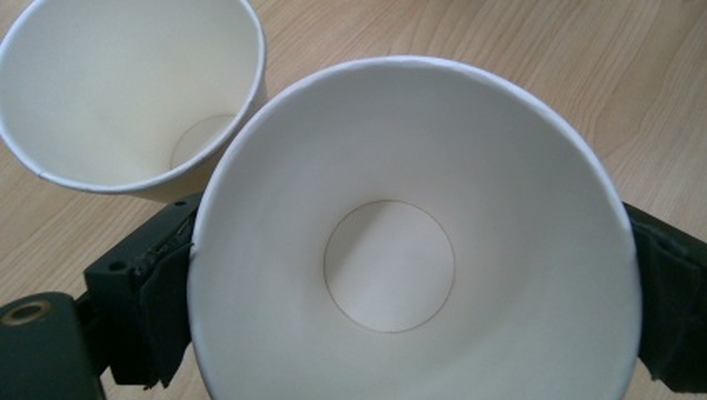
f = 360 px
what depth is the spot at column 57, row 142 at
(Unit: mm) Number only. 110
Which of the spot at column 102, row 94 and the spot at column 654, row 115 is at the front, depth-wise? spot at column 102, row 94
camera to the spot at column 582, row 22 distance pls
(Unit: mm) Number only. 217
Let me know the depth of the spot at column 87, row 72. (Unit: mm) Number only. 122
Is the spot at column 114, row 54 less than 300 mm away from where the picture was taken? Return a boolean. true
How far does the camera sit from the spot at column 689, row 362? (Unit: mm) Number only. 61
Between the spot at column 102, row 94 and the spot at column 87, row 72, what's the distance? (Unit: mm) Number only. 9
